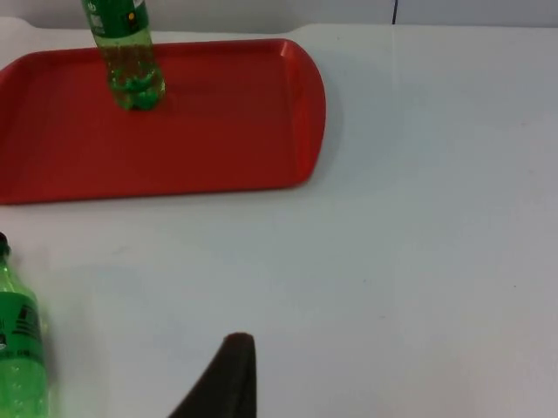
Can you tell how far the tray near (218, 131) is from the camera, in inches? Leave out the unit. 23.2
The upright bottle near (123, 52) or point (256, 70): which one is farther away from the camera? point (256, 70)
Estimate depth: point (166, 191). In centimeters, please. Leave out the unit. 52.6
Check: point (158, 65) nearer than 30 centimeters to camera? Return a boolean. False
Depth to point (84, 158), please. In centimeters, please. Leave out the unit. 56.7
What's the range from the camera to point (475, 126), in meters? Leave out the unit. 0.583
